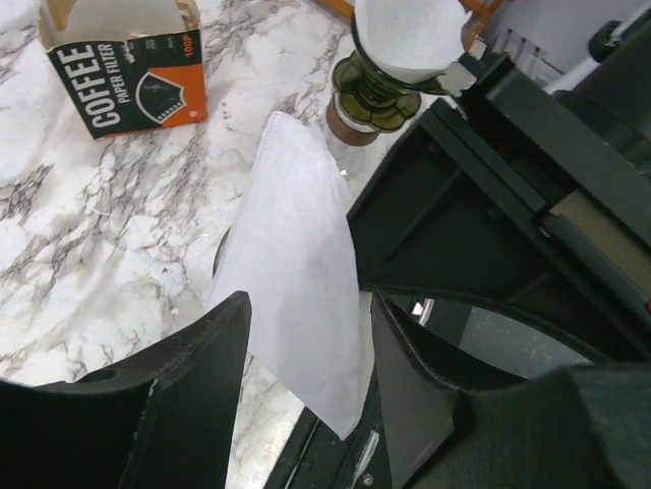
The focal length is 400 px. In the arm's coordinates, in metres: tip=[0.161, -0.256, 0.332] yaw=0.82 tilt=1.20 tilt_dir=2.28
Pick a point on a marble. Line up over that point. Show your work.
Marble: pixel (114, 224)
Going straight down, the gripper lands at: (303, 306)
Gap right in the image ≈ -0.150 m
Gap up in the image ≈ 0.132 m
Image right, in the arm's axes = (cos(yaw), sin(yaw)) = (cos(0.82), sin(0.82)) = (0.682, 0.731)
Image up, in the arm's axes = (-sin(yaw), cos(yaw)) = (-0.731, 0.682)
Move = gap right · image right + gap up · image up = -0.150 · (0.682, 0.731) + 0.132 · (-0.731, 0.682) = (-0.199, -0.020) m
New position = tip + move = (0.161, -0.256) + (-0.199, -0.020) = (-0.038, -0.276) m
Length of the move = √((-0.199)² + (-0.020)²) = 0.200 m
Lined up to begin with (within 0.02 m)? 0.200 ≥ 0.02, so no
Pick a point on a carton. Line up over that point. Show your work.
Carton: pixel (138, 82)
Going straight down, the gripper lands at: (303, 306)
Gap right in the image ≈ -0.129 m
Gap up in the image ≈ 0.258 m
Image right, in the arm's axes = (cos(yaw), sin(yaw)) = (cos(0.82), sin(0.82)) = (0.682, 0.731)
Image up, in the arm's axes = (-sin(yaw), cos(yaw)) = (-0.731, 0.682)
Move = gap right · image right + gap up · image up = -0.129 · (0.682, 0.731) + 0.258 · (-0.731, 0.682) = (-0.277, 0.082) m
New position = tip + move = (0.161, -0.256) + (-0.277, 0.082) = (-0.116, -0.174) m
Length of the move = √((-0.277)² + 0.082²) = 0.289 m
Lined up to begin with (within 0.02 m)? 0.289 ≥ 0.02, so no
